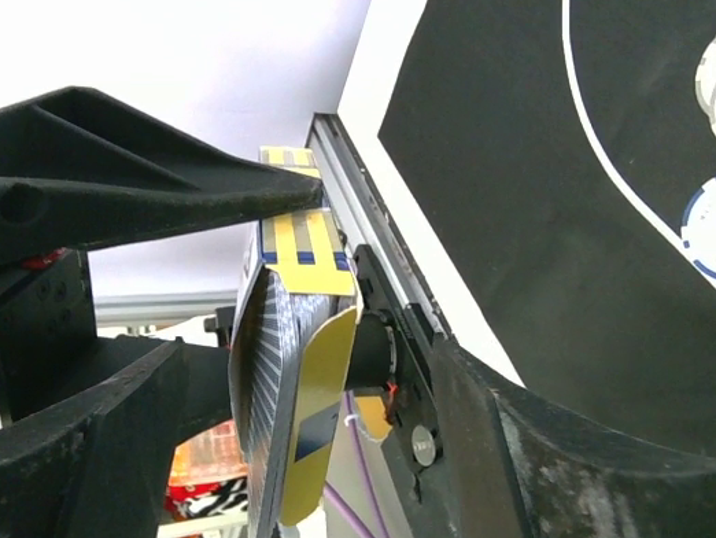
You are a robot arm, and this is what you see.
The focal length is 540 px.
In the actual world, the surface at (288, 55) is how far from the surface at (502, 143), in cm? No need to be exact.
around 31 centimeters

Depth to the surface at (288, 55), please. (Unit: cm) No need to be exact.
around 55 centimeters

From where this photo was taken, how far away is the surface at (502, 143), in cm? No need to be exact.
around 33 centimeters

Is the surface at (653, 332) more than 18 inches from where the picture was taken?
no

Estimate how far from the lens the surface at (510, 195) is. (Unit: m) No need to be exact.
around 0.33 meters

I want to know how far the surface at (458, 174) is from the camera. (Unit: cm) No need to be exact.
around 38 centimeters

